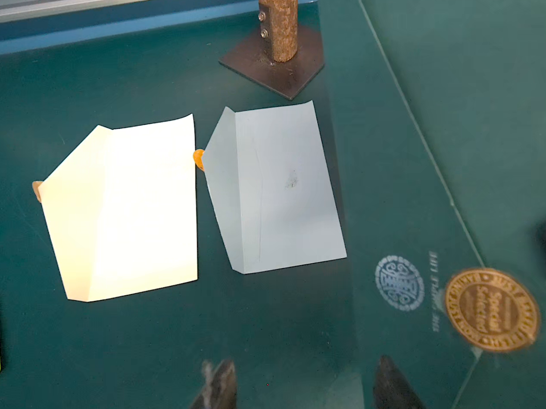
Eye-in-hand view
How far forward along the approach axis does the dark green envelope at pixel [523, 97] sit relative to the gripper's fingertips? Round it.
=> About 1 in along the axis.
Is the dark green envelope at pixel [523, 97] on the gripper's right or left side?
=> Right, judging by the image.
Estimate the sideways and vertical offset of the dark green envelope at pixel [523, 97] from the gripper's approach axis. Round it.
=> Shift 2 in right and 3 in up.
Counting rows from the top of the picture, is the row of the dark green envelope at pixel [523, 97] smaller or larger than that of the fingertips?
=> The row number is smaller for the dark green envelope at pixel [523, 97].
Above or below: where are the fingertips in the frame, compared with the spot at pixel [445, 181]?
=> The fingertips appear below the spot at pixel [445, 181] in the frame.
